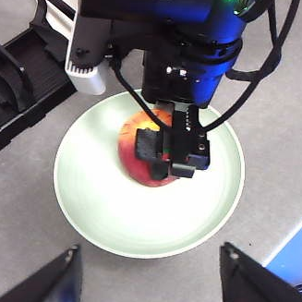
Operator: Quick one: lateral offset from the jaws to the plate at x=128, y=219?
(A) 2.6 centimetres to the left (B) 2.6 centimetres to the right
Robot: (A) 2.6 centimetres to the left
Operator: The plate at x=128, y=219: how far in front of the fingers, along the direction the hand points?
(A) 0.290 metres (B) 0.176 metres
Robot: (A) 0.290 metres
